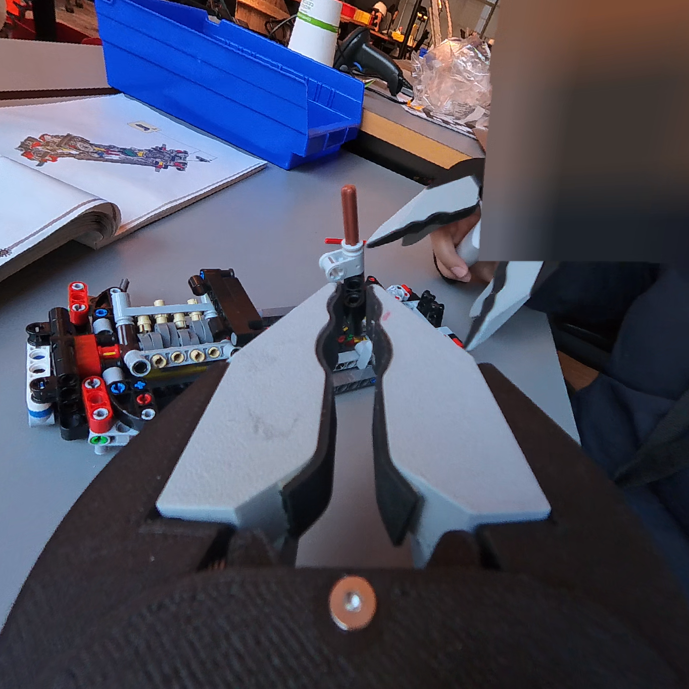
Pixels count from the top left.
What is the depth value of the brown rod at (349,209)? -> Around 12.3 cm.
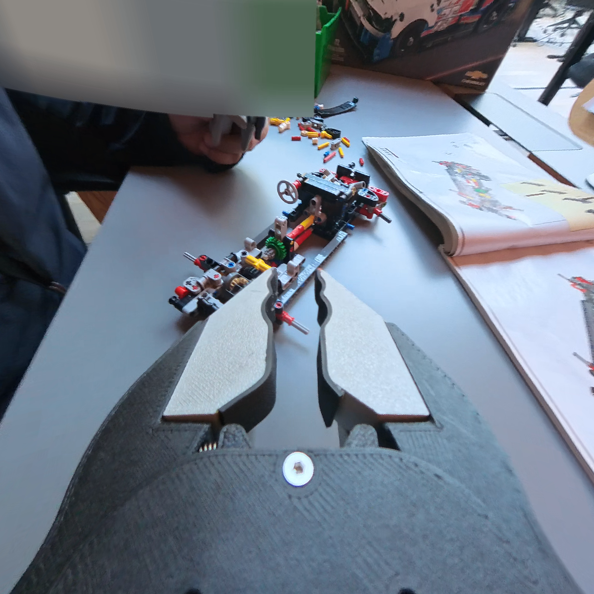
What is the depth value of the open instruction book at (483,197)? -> Around 28.2 cm.
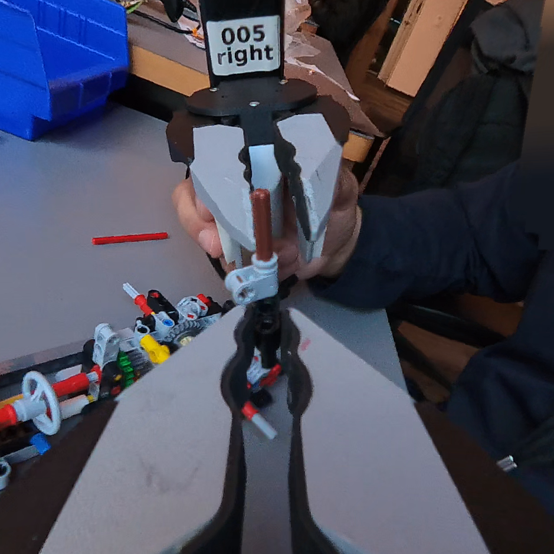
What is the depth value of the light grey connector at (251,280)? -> Around 13.8 cm.
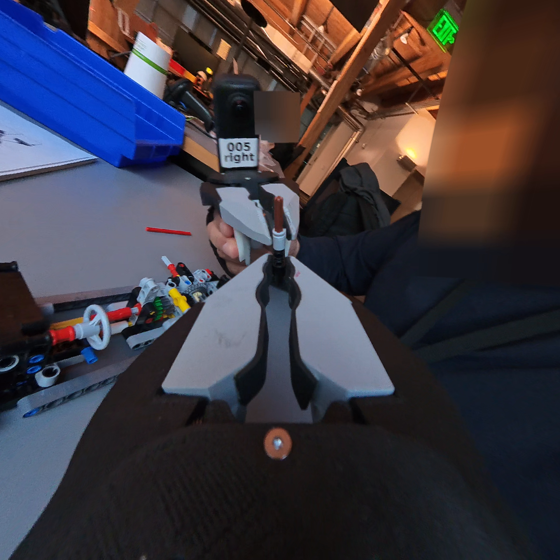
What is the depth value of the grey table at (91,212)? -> Around 25.9 cm.
